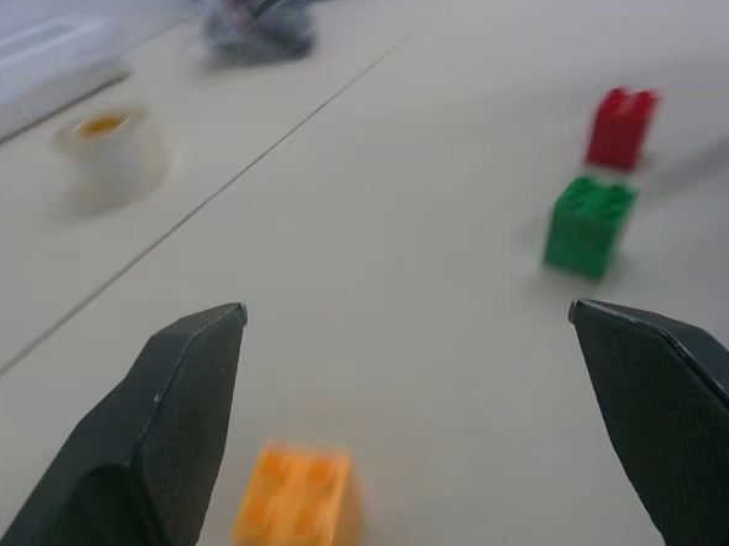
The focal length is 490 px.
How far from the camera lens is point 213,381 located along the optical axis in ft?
0.261

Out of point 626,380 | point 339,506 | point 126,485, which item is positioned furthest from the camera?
point 339,506

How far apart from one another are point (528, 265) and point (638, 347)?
0.619 ft

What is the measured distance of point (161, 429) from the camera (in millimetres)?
61

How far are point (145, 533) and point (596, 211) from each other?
0.226 metres

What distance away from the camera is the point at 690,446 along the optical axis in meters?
0.067

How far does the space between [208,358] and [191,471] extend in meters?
0.018

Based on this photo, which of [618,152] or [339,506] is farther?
[618,152]

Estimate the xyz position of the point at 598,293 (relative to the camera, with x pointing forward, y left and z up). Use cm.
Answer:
(23.9, -11.5, -1.0)

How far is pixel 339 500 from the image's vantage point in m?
0.152

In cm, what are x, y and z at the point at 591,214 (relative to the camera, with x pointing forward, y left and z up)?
(22.8, -10.6, 2.7)

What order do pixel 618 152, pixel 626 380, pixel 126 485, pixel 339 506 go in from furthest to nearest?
pixel 618 152 → pixel 339 506 → pixel 626 380 → pixel 126 485

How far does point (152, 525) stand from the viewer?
0.059 meters

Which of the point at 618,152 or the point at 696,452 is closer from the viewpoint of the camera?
the point at 696,452

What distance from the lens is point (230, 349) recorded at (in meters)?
0.091

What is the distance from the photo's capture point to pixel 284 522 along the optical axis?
0.486 ft

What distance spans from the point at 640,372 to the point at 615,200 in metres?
0.177

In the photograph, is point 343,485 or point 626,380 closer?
point 626,380

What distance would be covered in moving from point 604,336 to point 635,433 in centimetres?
1.8

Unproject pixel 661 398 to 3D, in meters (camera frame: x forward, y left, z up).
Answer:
(0.073, -0.045, -0.019)

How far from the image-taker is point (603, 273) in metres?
0.242

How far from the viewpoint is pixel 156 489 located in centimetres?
5.9

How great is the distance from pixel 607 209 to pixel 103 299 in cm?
27.7
